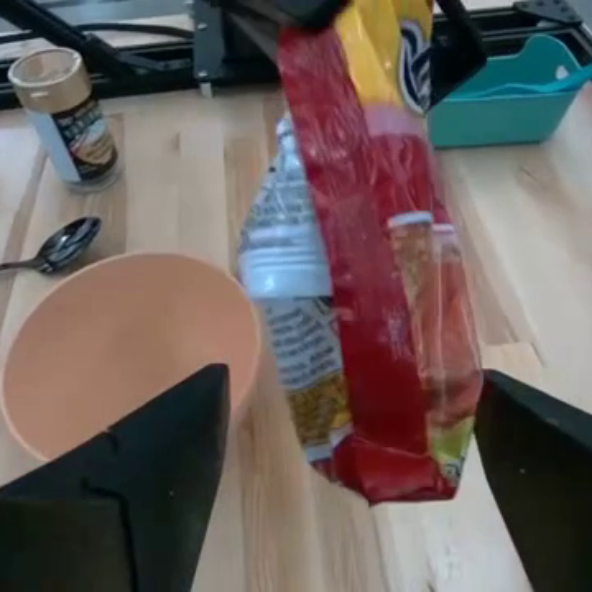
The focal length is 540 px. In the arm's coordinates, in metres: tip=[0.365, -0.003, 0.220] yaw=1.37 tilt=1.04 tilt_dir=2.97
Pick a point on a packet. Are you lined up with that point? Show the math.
Packet: at (370, 282)
Where the gripper would land, going straight down: (353, 388)
Gap right in the image ≈ 0.003 m
Gap up in the image ≈ 0.003 m
Image right, in the arm's axes = (cos(yaw), sin(yaw)) = (cos(1.37), sin(1.37)) = (0.199, 0.980)
Image up, in the arm's axes = (-sin(yaw), cos(yaw)) = (-0.980, 0.199)
Move = gap right · image right + gap up · image up = 0.003 · (0.199, 0.980) + 0.003 · (-0.980, 0.199) = (-0.002, 0.004) m
Target = tip + move = (0.365, -0.003) + (-0.002, 0.004) = (0.363, 0.001) m
Length of the move = √((-0.002)² + 0.004²) = 0.004 m
Lined up (within 0.02 m)? 0.004 < 0.02, so yes
